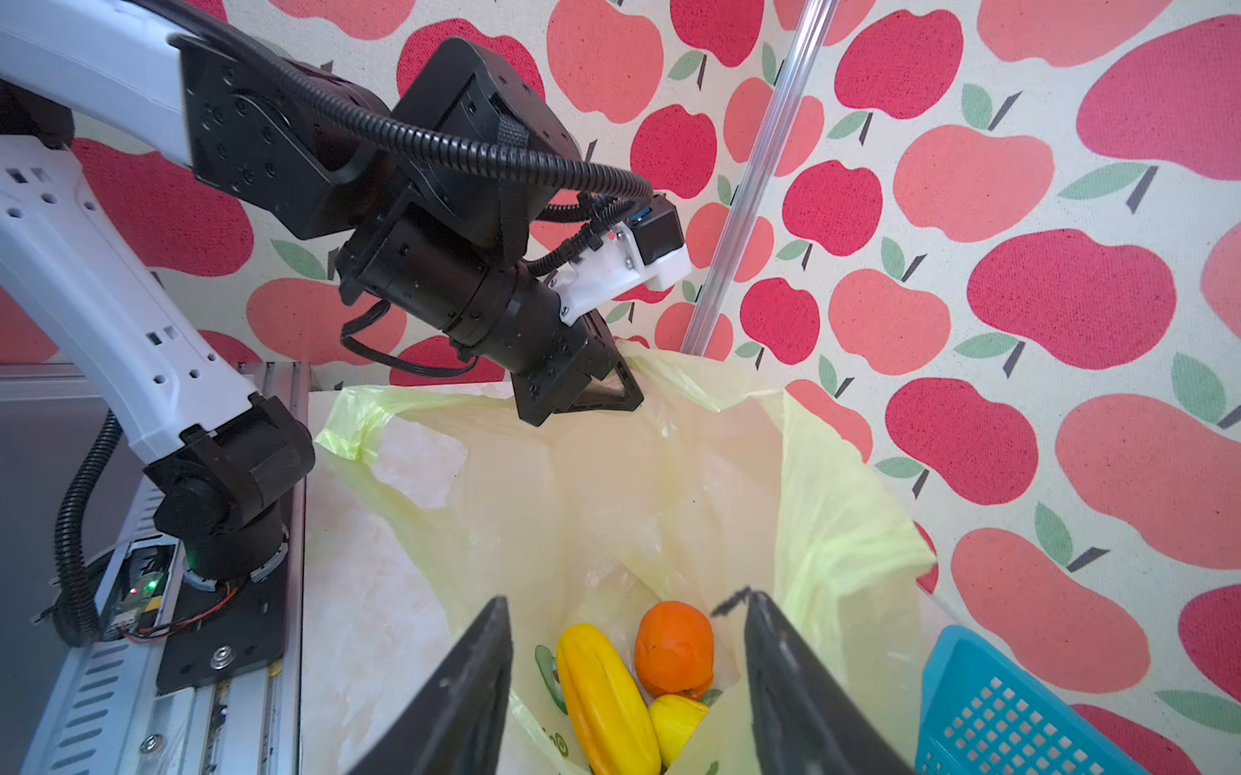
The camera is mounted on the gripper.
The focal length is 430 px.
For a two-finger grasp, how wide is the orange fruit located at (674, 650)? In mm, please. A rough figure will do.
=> About 69 mm, judging by the image.
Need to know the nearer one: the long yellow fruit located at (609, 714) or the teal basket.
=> The long yellow fruit, by the look of it.
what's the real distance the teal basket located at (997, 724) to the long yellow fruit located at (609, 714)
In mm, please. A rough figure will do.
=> They're about 379 mm apart.
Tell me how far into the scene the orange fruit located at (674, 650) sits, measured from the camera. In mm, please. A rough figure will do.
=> About 376 mm from the camera.
